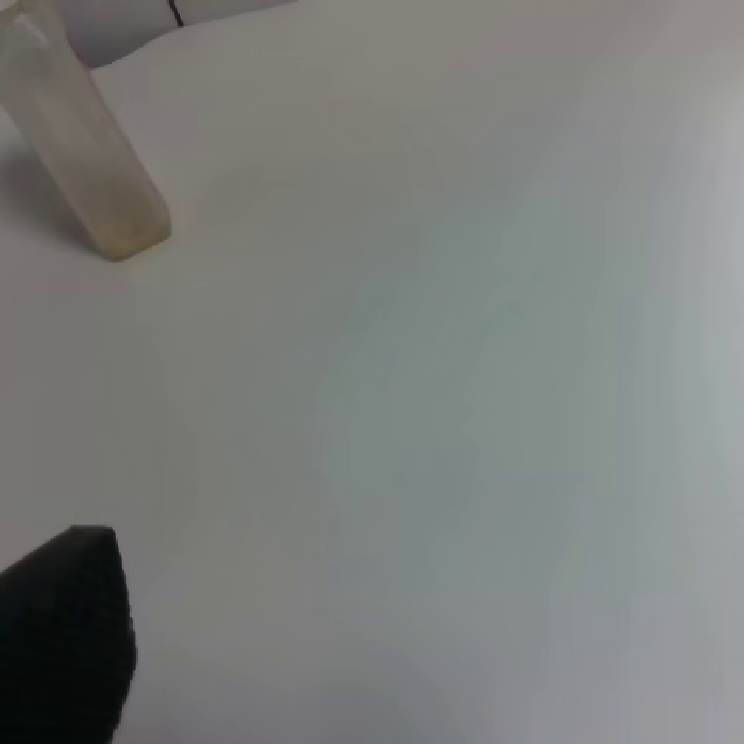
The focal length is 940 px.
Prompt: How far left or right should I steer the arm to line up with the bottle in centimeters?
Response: left: 20.2

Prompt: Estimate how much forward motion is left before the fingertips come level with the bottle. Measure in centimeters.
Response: 40.0

